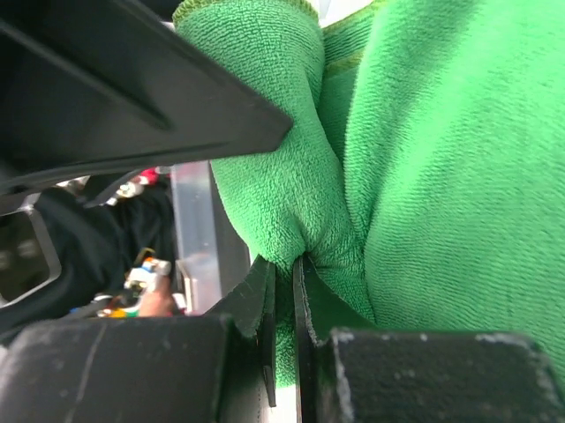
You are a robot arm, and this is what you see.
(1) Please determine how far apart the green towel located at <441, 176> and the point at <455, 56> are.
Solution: 3.3 cm.
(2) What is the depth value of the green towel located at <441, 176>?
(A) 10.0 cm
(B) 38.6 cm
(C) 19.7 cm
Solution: A
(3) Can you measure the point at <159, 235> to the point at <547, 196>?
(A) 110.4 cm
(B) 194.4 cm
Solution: A
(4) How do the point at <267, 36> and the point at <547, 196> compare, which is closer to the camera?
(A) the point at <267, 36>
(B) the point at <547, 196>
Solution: B
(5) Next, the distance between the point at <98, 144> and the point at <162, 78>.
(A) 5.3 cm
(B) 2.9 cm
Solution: B
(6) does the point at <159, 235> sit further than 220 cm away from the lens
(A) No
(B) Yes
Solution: A
